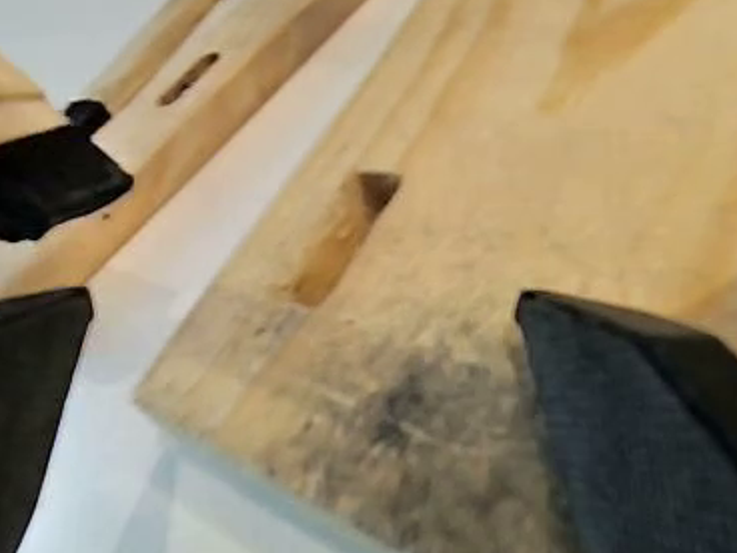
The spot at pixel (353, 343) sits 0.118 meters from the camera.
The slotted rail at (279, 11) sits 0.235 meters from the camera.
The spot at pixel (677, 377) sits 0.068 meters from the camera.
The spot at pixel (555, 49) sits 0.152 meters from the camera.
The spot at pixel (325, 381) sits 0.115 meters from the camera.
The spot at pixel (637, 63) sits 0.139 meters from the camera.
